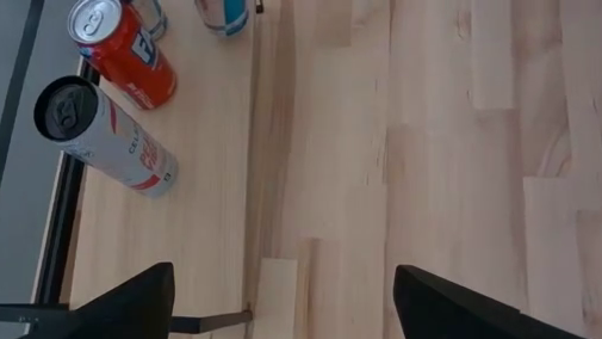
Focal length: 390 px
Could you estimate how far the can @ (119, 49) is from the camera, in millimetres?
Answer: 359 millimetres
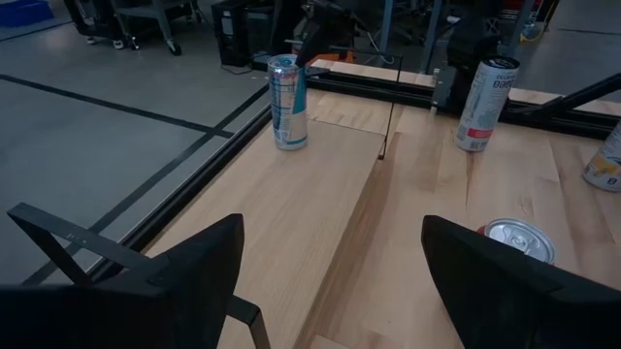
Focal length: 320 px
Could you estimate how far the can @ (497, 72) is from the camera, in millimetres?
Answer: 471 millimetres
